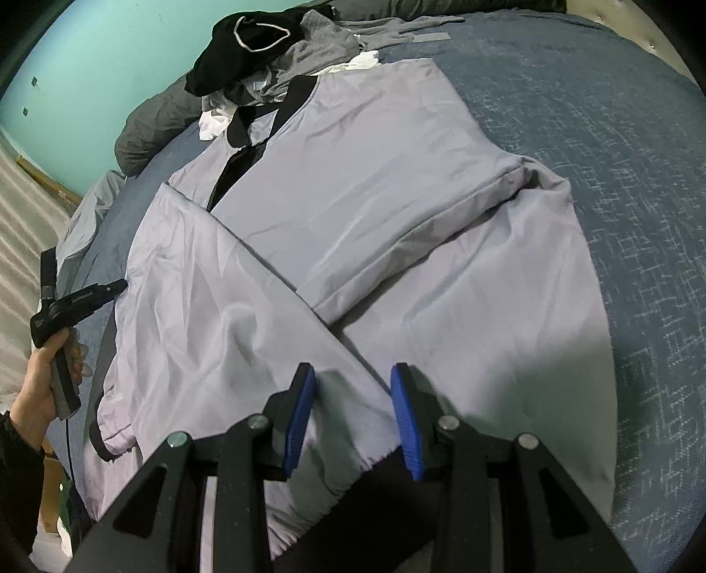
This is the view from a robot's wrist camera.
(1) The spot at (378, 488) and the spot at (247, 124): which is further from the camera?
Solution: The spot at (247, 124).
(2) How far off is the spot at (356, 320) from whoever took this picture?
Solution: 5.5 in.
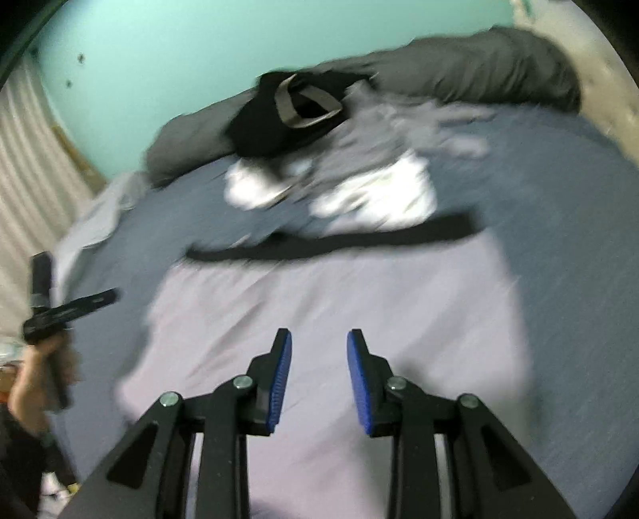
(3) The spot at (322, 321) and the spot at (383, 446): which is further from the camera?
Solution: The spot at (322, 321).
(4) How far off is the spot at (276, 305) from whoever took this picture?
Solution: 11.0 in.
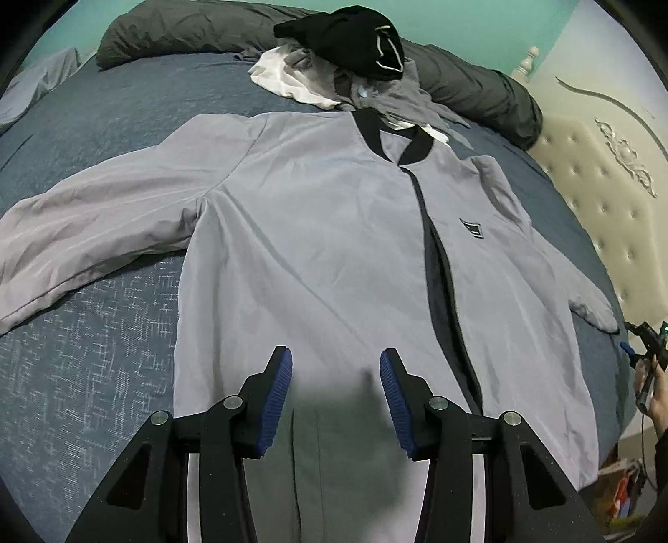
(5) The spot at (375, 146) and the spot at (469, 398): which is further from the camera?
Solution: The spot at (375, 146).
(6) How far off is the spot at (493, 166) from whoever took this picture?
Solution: 14.3 in.
